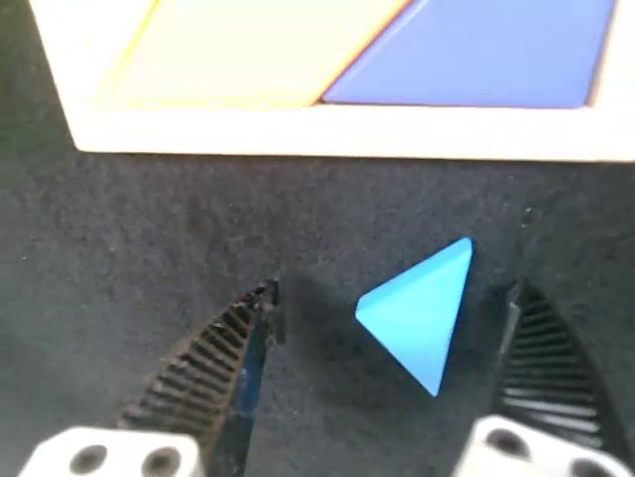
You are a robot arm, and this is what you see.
[request] Tell me the distance from the viewpoint to the point at (203, 107). Give it in cm. Digits only.
[reply] 10.2
[request] Compute the norm of the vector from the point at (470, 461) to the small light-blue triangle at (423, 312). Give it in cm. Digits only.
[reply] 5.0
[request] Would you say the point at (456, 453) or the small light-blue triangle at (423, 312) is farther from the camera?
[reply] point at (456, 453)
[request] Guess how far the point at (470, 461) is from the lens. Give it in cm. Digits only.
[reply] 7.2
